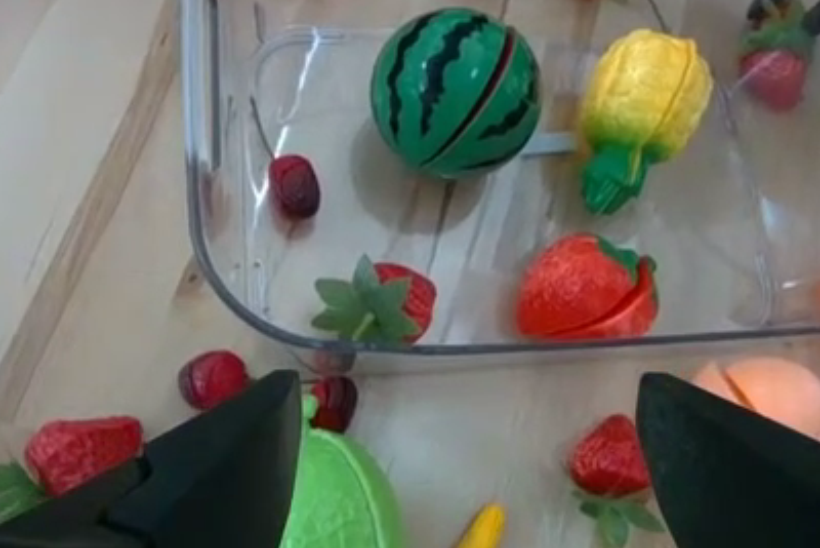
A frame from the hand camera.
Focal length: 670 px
Input: Is the closest approach of the TCP's axis to the red fruit at <74, 450> within 2 in? Answer yes or no.
Output: no
Input: If we only count the gripper's forward direction, how far is the red fruit at <74, 450> from the fingertips (inches)? A rough figure will do.
Output: 3 in more.
Input: Depth reading at the striped watermelon (inches)? A rough figure will do.
Output: The striped watermelon sits about 9 in away.
